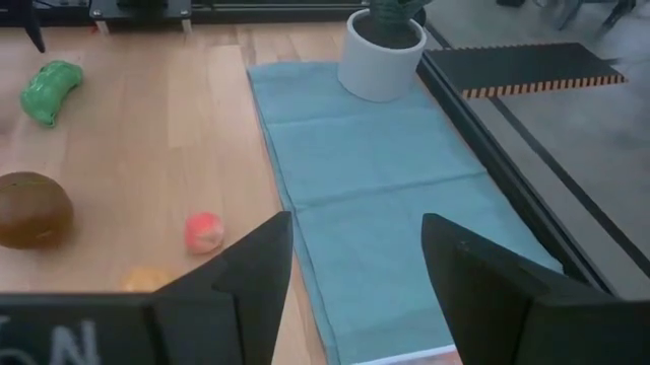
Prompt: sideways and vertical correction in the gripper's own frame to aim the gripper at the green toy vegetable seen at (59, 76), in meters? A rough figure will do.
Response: left: 0.29, then up: 0.04

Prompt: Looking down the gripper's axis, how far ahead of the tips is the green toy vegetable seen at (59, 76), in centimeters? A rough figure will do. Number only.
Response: 27

